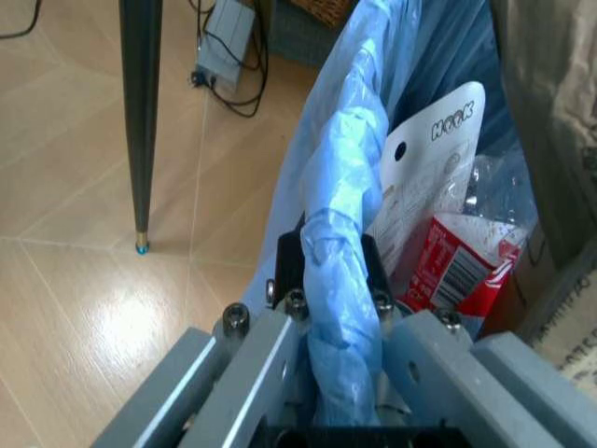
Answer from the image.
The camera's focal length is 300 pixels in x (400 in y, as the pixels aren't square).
Say whether the black table leg at (139,120) is located less than 1000 mm from the camera that shot this. Write 1 for yes and 0 for no.
Answer:
1
Estimate the camera's range to the spot at (179,217). I need it in mm. Answer in a sentence.
Answer:
From where the picture was taken, the spot at (179,217) is about 838 mm away.
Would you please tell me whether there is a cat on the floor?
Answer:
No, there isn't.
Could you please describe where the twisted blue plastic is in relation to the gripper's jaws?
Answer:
The twisted blue plastic is between the jaws of the gripper.
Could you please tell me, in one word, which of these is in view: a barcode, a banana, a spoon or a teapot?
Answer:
Barcode
What's the 3D distance the spot at (33,301) to the black table leg at (139,120), in mm? Answer in a sentence.
Answer:
The straight-line distance between the spot at (33,301) and the black table leg at (139,120) is 500 mm.
